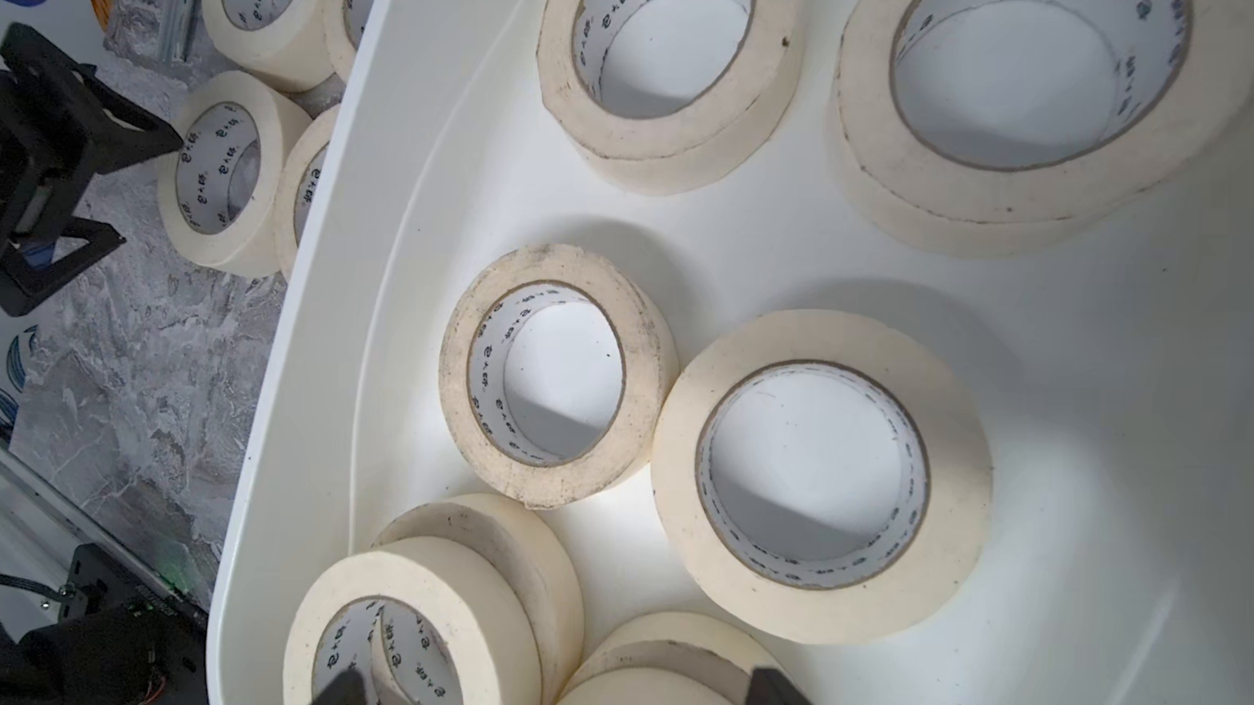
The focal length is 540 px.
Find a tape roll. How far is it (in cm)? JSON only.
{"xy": [653, 155], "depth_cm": 23.3}
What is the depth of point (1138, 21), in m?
0.186
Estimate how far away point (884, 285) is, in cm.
22.9
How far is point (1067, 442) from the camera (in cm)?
20.3
